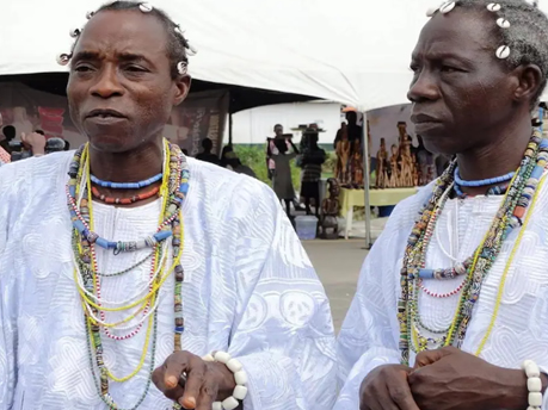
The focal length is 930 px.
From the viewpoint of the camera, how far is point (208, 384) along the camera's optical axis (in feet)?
6.58

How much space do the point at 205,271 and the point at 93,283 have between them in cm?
29

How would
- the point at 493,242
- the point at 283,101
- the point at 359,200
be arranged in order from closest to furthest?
the point at 493,242 < the point at 359,200 < the point at 283,101

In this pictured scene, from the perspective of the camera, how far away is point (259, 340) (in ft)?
7.60

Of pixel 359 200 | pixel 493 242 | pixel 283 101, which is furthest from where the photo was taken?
pixel 283 101

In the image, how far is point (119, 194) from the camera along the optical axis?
2.50m

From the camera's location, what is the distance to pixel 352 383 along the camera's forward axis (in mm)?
2331

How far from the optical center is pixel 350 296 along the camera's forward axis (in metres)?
8.46

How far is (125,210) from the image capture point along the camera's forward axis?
8.06 ft

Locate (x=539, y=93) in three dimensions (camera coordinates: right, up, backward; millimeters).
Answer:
(639, 269, -2250)

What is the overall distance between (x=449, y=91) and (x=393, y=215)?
0.49 metres

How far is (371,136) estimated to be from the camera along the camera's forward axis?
14929 mm

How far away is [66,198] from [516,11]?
1252mm

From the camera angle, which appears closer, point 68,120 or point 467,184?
point 467,184

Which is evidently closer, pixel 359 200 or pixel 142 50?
pixel 142 50

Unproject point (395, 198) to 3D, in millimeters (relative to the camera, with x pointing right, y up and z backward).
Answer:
(1767, 95, -13519)

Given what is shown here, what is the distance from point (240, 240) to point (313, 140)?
12.9 metres

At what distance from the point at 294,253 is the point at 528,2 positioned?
0.86m

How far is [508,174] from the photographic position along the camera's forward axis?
225 cm

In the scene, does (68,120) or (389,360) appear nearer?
(389,360)

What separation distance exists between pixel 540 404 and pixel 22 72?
340 inches

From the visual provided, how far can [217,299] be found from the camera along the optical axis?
2.36 metres

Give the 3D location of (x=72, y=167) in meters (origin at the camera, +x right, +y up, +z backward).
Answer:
(-0.55, 0.10, -2.54)
